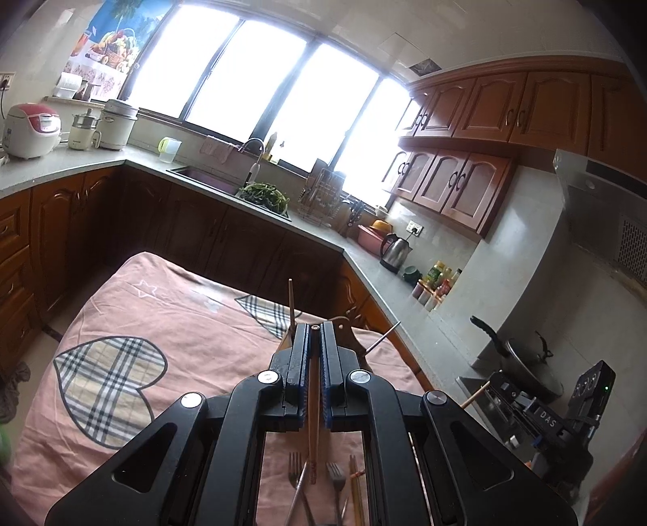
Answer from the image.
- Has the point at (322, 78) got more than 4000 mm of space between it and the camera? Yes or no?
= No
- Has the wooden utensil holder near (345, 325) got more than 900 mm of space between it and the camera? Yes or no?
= No
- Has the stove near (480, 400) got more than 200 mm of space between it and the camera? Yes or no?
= Yes
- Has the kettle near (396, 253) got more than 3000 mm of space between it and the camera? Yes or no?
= No
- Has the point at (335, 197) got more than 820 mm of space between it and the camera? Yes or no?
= Yes
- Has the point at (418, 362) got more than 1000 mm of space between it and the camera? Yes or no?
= No
